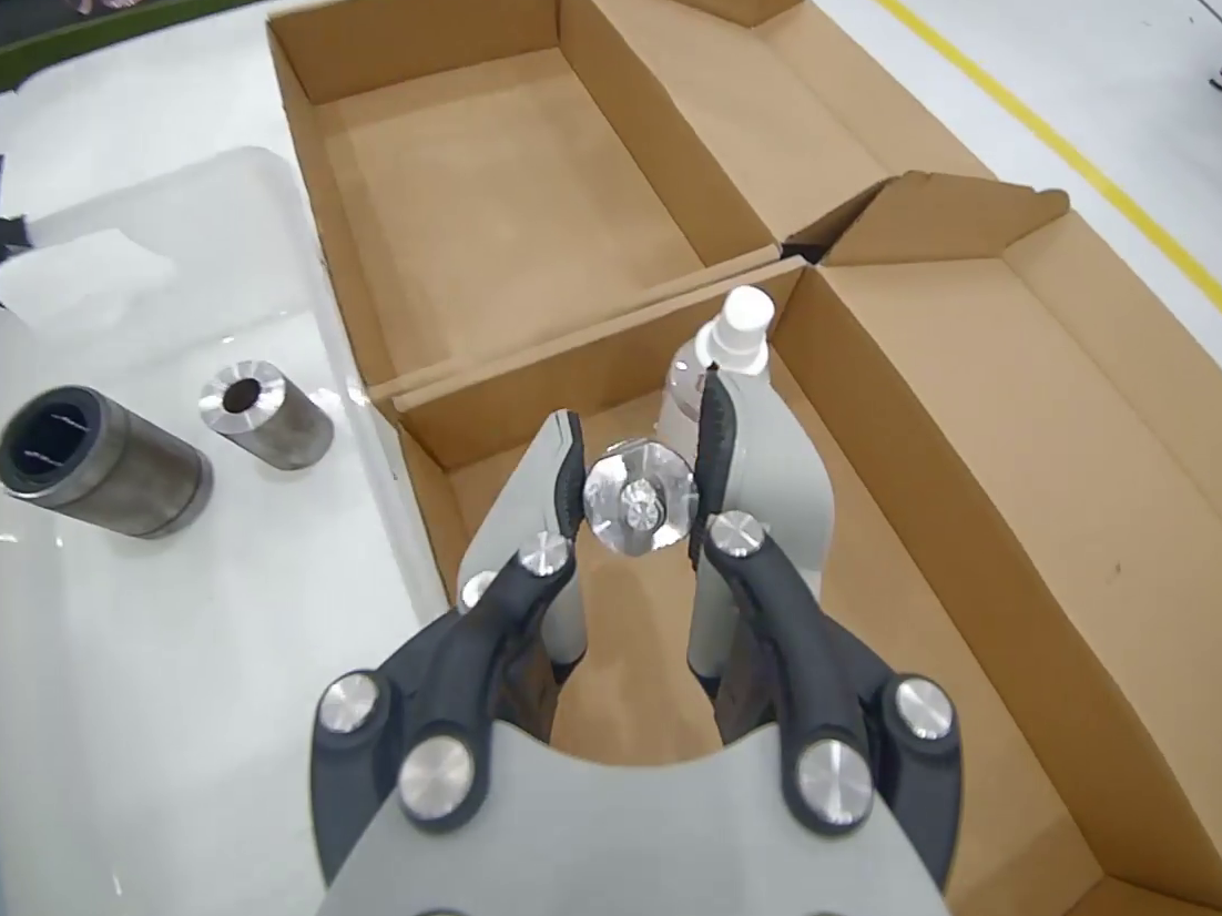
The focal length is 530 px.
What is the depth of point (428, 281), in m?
0.333
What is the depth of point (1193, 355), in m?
0.327
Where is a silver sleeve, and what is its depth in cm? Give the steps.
Location: (264, 415)
Edges: (216, 374), (316, 463)
Apparent span = sqrt((316 - 216)**2 + (463 - 374)**2) = 134 px
Physical span ~ 6.2 cm
Distance from the camera = focal length * physical span / apparent span = 530 * 6.2 / 134 = 24.5 cm
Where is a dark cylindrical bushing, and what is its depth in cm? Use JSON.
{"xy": [100, 474], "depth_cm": 21.2}
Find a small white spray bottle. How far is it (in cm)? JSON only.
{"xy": [742, 321], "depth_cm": 16.5}
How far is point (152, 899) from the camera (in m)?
0.196
